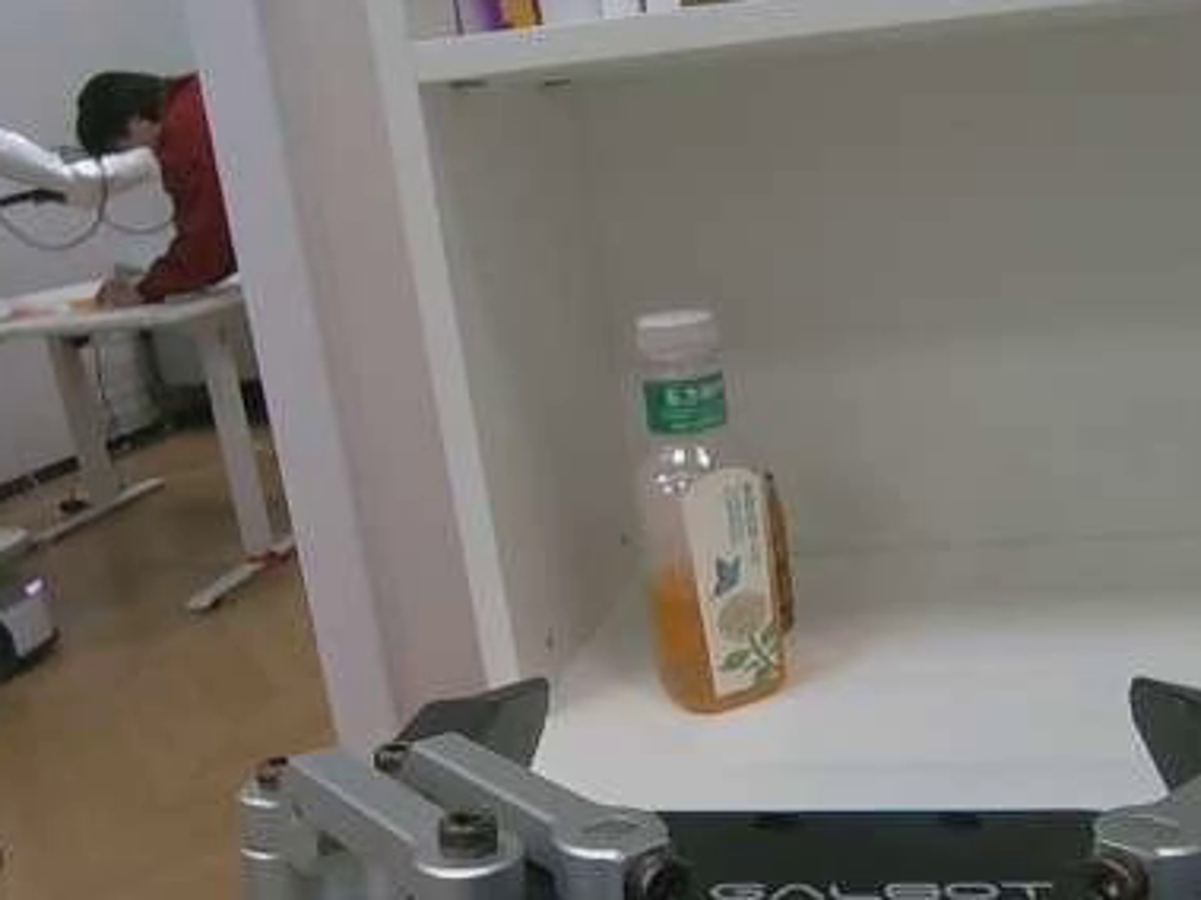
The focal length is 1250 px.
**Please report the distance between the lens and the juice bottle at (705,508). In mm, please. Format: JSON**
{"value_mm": 615}

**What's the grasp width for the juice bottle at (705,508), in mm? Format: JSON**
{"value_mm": 64}

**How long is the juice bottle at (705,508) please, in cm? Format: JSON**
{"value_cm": 20.2}

